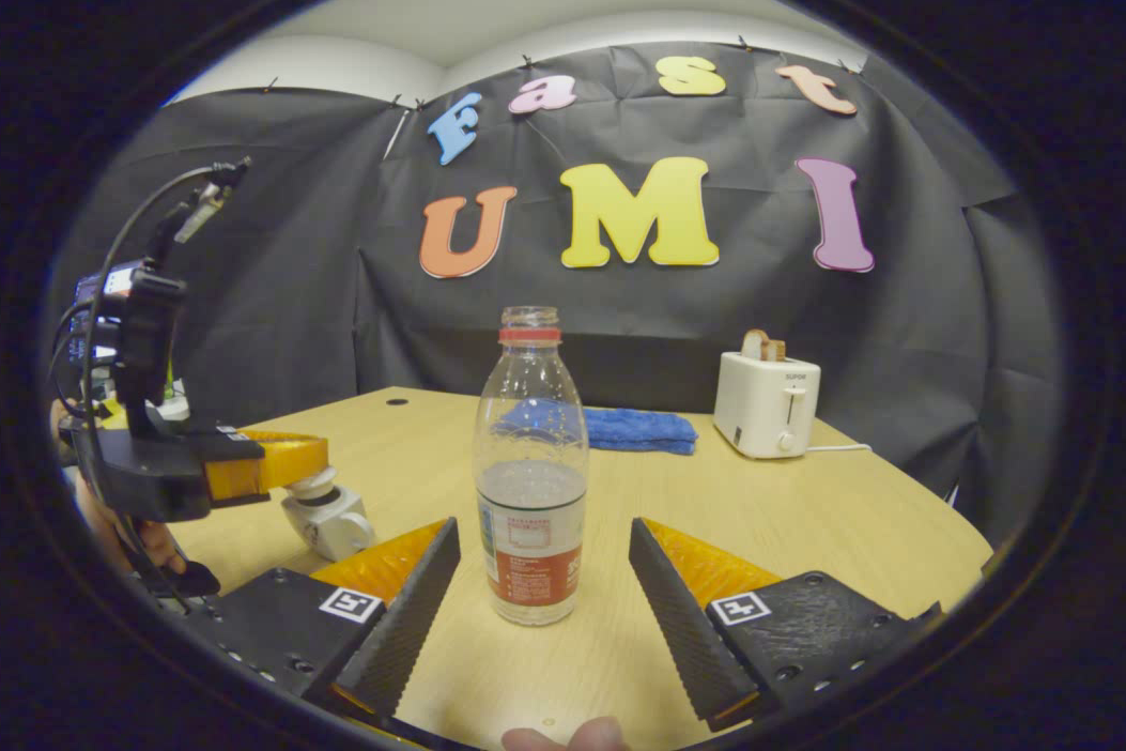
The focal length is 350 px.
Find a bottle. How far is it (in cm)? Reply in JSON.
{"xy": [531, 426], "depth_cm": 15.9}
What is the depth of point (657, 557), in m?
0.11
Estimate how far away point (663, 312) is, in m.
0.71
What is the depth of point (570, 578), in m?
0.19
